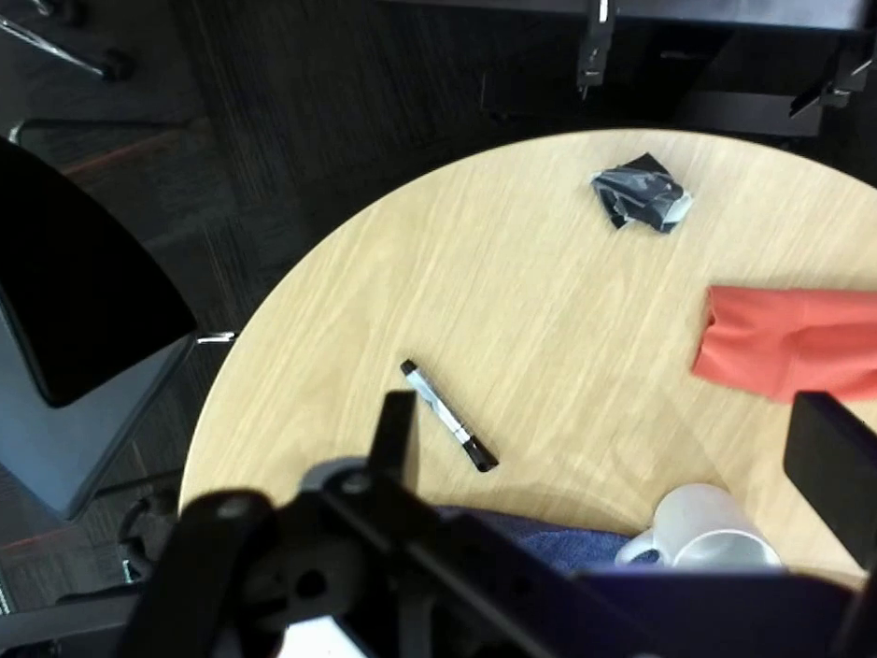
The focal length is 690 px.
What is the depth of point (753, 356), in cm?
61.7
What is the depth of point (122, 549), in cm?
106.8
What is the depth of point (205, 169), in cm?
137.2
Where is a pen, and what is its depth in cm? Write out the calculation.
Location: (446, 409)
Edges: (401, 363), (491, 469)
Size in pixels = sqrt((491 - 401)**2 + (469 - 363)**2) = 139 px
True size ~ 13.6 cm
Depth = focal length * true size / size in pixels = 690 * 13.6 / 139 = 67.5 cm
